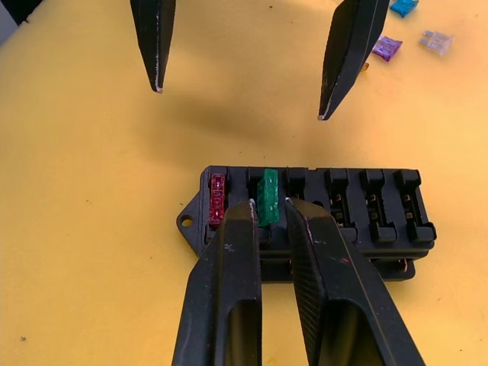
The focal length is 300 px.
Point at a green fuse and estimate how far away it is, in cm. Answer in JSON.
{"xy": [268, 213], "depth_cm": 11.3}
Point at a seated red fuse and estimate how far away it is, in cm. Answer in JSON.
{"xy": [217, 186], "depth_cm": 12.4}
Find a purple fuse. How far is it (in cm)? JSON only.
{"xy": [386, 46], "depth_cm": 19.0}
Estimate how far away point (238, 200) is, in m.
0.12
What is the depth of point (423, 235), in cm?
11.6
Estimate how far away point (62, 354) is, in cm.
10.7
